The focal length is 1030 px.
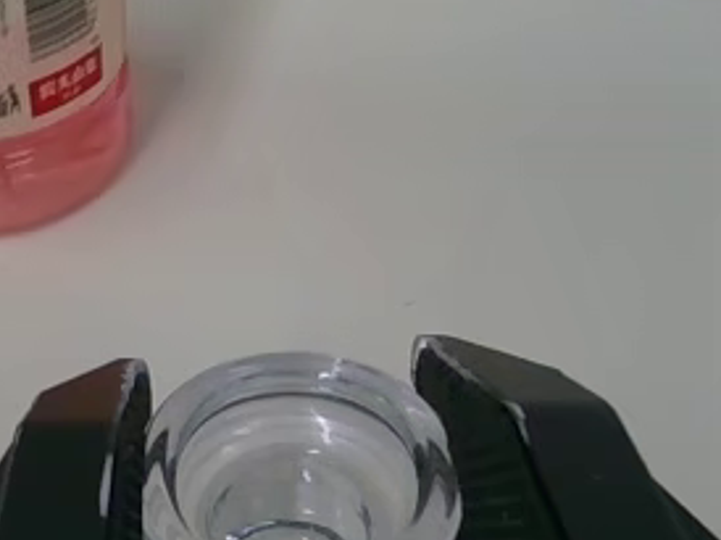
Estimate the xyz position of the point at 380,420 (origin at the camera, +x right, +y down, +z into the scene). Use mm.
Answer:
(2, 13, 94)

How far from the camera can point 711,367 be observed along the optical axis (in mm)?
185

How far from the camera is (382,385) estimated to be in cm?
9.5

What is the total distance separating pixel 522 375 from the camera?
0.089 m

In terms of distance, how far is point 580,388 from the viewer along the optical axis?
0.085 m

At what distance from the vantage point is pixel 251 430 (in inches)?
3.74

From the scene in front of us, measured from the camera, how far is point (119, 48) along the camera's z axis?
0.190 m

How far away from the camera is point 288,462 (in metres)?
0.096

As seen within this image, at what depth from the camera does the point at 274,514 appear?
0.316ft

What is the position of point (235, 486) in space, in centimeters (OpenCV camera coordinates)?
(-1.2, 2.0, 9.5)

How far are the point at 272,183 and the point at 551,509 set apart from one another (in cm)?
14.2

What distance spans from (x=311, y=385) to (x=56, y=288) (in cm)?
9.9

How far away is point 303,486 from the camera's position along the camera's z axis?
96 mm

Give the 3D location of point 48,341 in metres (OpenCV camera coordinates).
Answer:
(-0.054, 0.012, 0.173)
